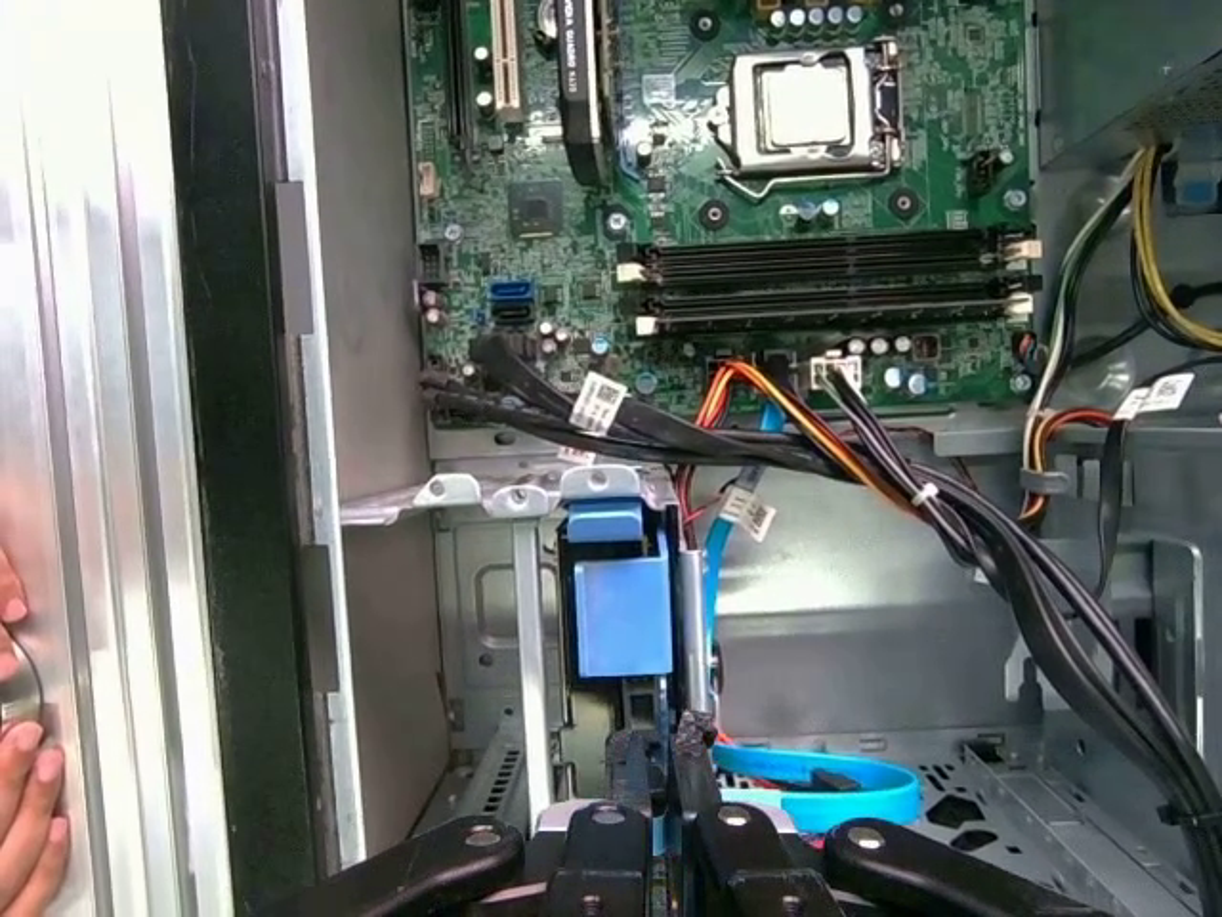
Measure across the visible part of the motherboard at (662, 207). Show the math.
Real size: about 24.4 cm
Edges: (417, 207), (1030, 207)
Size in pixels = 1030 - 417 = 613 px
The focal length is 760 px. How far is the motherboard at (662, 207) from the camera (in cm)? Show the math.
Depth = focal length * real size / size in pixels = 760 * 24.4 / 613 = 30.3 cm
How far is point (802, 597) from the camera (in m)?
0.326
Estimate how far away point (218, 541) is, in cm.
15.4
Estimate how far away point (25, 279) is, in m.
0.333
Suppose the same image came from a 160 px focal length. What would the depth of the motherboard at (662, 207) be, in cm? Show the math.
Depth = focal length * real size / size in pixels = 160 * 24.4 / 613 = 6.4 cm
